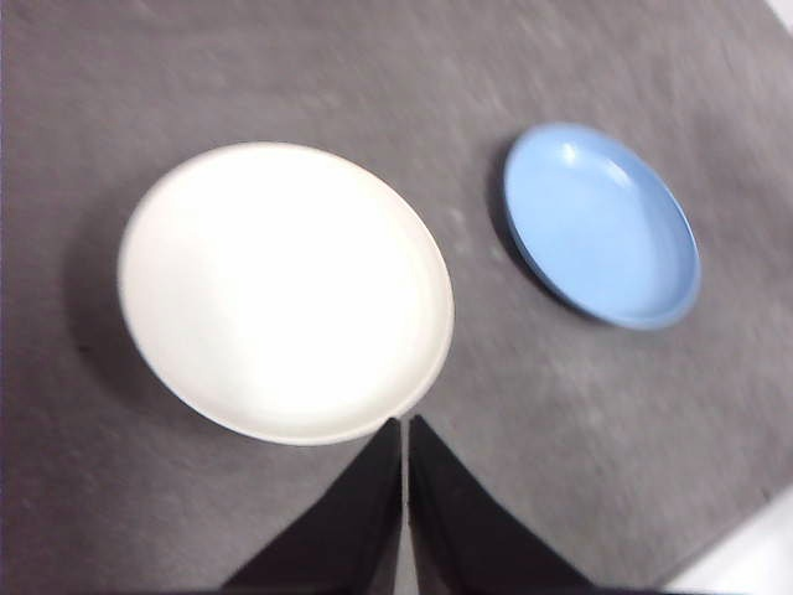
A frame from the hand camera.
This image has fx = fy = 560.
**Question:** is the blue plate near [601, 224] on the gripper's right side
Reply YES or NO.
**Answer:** YES

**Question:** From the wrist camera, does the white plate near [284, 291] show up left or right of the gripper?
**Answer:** left

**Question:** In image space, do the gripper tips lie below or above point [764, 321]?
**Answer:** below

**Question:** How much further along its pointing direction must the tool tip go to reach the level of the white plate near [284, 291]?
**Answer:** approximately 236 mm

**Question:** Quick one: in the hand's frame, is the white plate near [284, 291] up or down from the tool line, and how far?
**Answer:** 52 mm down

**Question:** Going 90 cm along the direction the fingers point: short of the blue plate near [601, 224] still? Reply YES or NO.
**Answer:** NO

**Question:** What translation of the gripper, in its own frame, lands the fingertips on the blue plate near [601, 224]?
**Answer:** 177 mm right, 46 mm down, 399 mm forward

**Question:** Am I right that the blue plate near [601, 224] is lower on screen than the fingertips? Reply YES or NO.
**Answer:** NO

